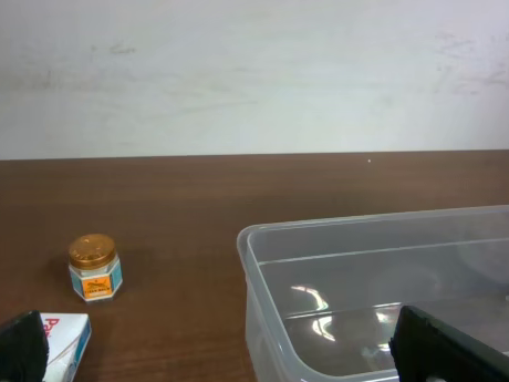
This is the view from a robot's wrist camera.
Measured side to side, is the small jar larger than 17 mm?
Yep.
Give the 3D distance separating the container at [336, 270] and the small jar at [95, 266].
202 mm.
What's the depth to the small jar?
305 mm.
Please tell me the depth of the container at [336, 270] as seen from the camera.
296 mm.
